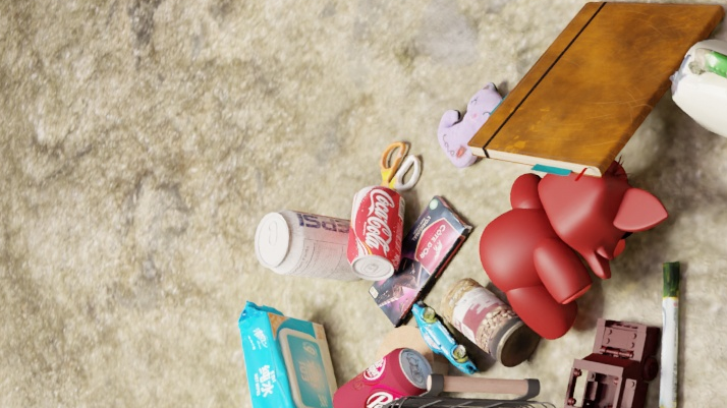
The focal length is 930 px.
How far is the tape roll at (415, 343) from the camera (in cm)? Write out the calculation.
Edges: (377, 349), (449, 367)
True span ≈ 8.8 cm
Apparent span = √((449 - 377)² + (367 - 349)²) = 74 px
Depth = focal length × true span / apparent span = 930 × 8.8 / 74 = 110.6 cm
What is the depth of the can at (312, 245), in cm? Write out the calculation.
Edges: (254, 238), (347, 247)
True span ≈ 11.5 cm
Apparent span = √((347 - 254)² + (247 - 238)²) = 93 px
Depth = focal length × true span / apparent span = 930 × 11.5 / 93 = 115.0 cm
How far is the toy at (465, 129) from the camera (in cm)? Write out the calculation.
Edges: (491, 82), (457, 167)
True span ≈ 10.6 cm
Apparent span = √((491 - 457)² + (167 - 82)²) = 92 px
Depth = focal length × true span / apparent span = 930 × 10.6 / 92 = 107.2 cm
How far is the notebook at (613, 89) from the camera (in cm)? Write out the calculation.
Edges: (471, 149), (722, 7)
True span ≈ 28.6 cm
Apparent span = √((722 - 471)² + (149 - 7)²) = 288 px
Depth = focal length × true span / apparent span = 930 × 28.6 / 288 = 92.4 cm
